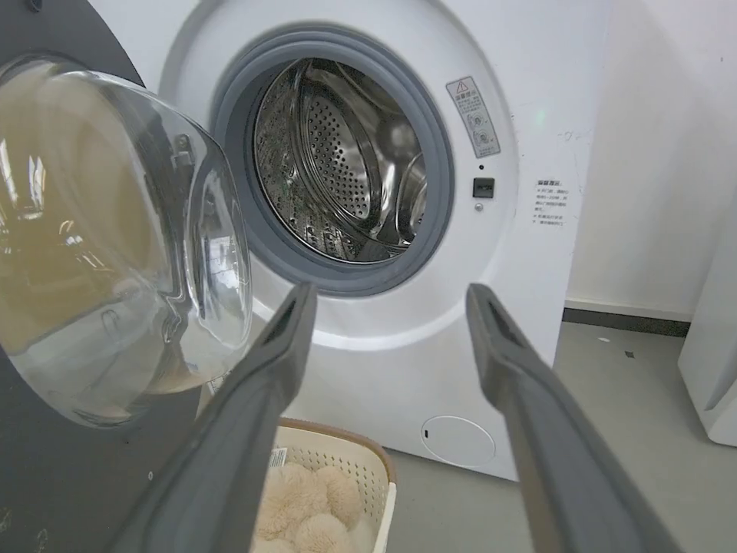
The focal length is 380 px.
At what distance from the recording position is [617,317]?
901 millimetres

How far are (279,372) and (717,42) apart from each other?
954 mm

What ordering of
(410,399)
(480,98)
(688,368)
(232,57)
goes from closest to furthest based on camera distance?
1. (480,98)
2. (232,57)
3. (410,399)
4. (688,368)

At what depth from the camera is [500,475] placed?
0.58 meters

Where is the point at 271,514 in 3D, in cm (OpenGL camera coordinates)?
(-12.1, -29.9, -47.4)

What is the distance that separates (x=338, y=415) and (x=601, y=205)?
715mm

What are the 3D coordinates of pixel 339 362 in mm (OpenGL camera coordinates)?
(-43, -134, -590)

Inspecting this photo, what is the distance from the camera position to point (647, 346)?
855mm

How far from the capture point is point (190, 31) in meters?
0.45

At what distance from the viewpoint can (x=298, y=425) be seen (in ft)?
1.85

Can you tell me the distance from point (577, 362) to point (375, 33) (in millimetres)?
790

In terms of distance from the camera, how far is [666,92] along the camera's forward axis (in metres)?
0.68

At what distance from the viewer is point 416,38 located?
0.37m

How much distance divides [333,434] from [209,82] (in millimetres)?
500

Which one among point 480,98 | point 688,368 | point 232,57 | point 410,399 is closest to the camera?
point 480,98

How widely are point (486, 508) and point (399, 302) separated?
356 millimetres

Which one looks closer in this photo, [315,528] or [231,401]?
[231,401]

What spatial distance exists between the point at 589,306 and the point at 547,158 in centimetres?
70.8

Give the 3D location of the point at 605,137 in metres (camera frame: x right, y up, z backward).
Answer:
(0.494, 0.289, -0.755)

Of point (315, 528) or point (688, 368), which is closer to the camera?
point (315, 528)

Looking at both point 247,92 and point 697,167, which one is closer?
point 247,92

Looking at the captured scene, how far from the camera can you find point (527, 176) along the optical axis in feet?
1.21

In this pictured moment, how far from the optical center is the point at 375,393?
594 millimetres
